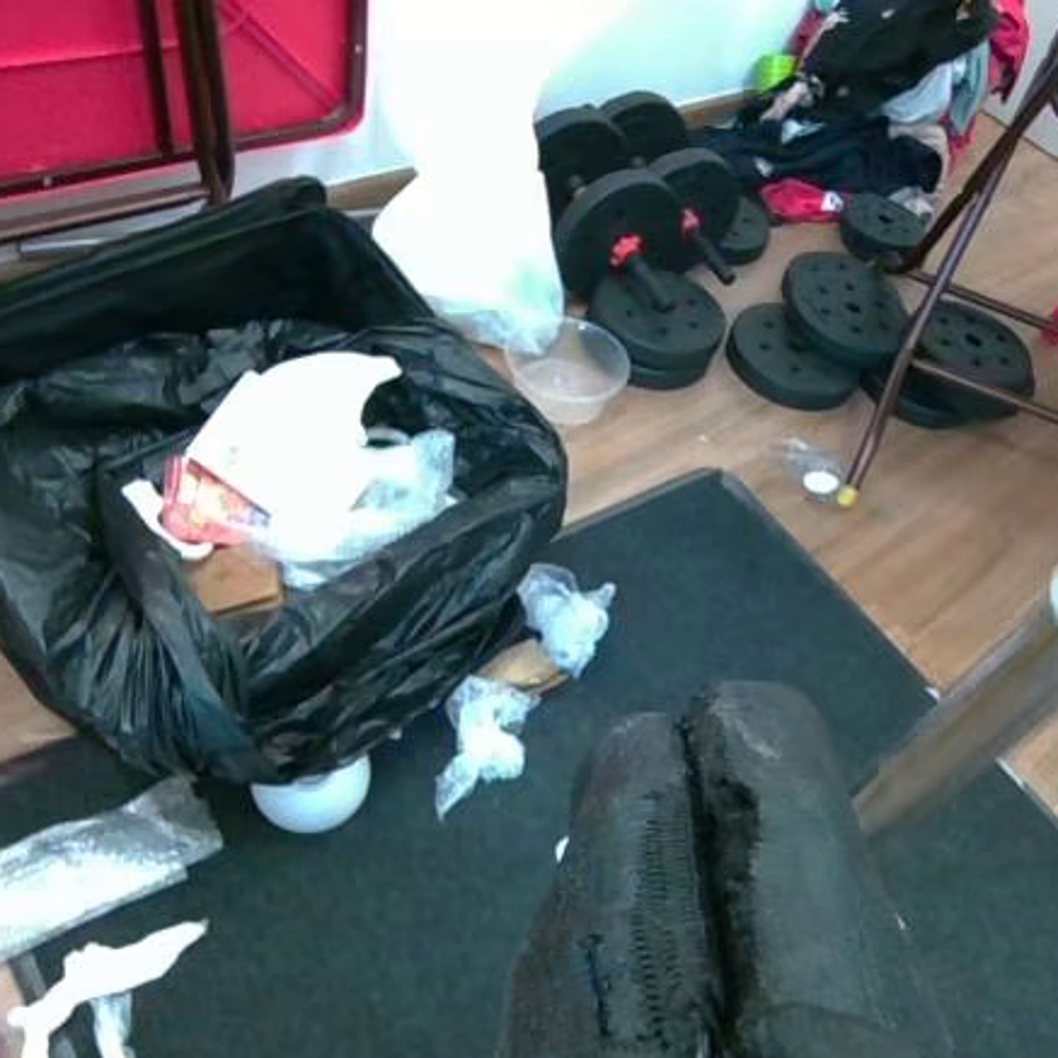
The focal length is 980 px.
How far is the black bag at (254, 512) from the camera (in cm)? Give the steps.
Actual size ~ 44.8 cm
Endpoints: (64, 267), (413, 716)
Size in the image = sqrt((413 - 64)**2 + (716 - 267)**2) = 569 px
Depth = focal length * actual size / size in the image = 980 * 44.8 / 569 = 77.2 cm
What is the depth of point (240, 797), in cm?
80.3
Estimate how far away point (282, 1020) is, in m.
0.720
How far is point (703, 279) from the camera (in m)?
1.431
